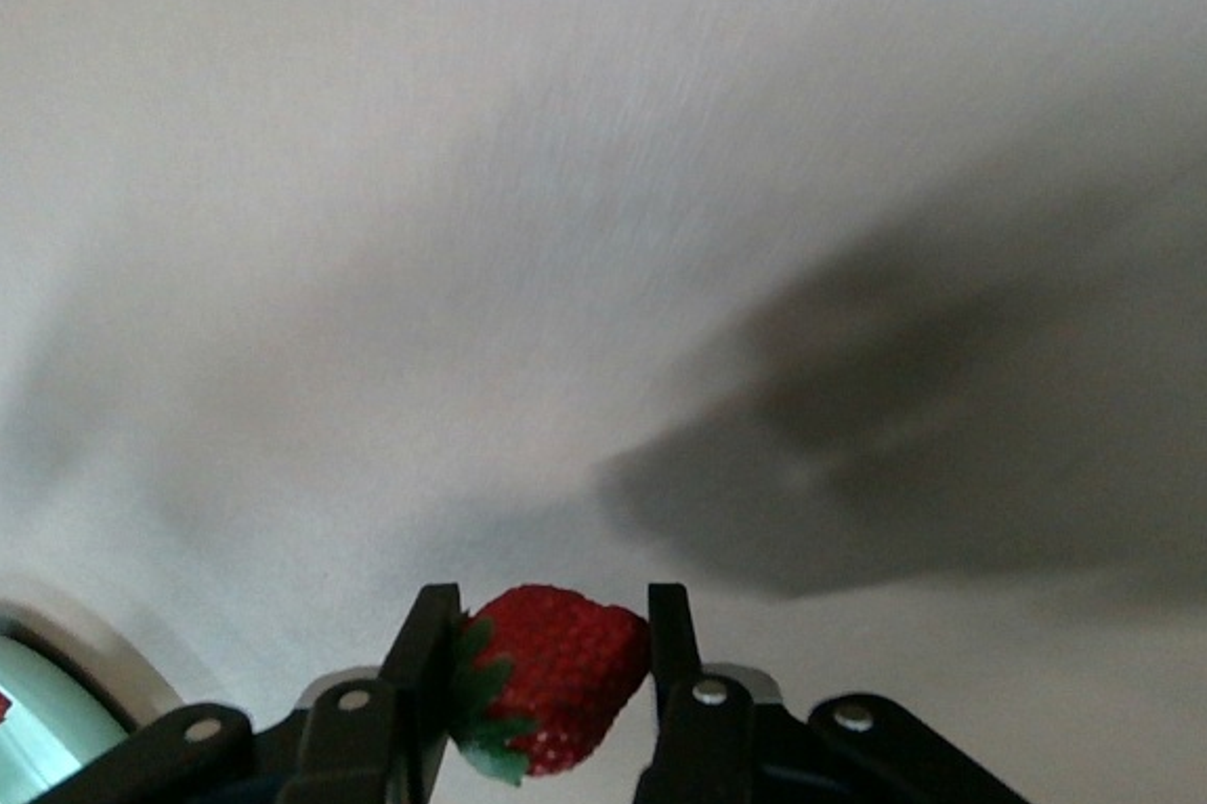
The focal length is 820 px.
Query: Looking at the picture, what's the actual width of the red strawberry at column 553, row 664 in centimetres? Just the number.
Result: 2.9
Query: Which is closer to the camera if you compare the red strawberry at column 553, row 664 and the mint-green plate?
Result: red strawberry
Query: Roughly how far is the red strawberry at column 553, row 664 from the mint-green plate at column 53, row 729 in the actual scene in centimetres? Just the number.
Result: 33.1
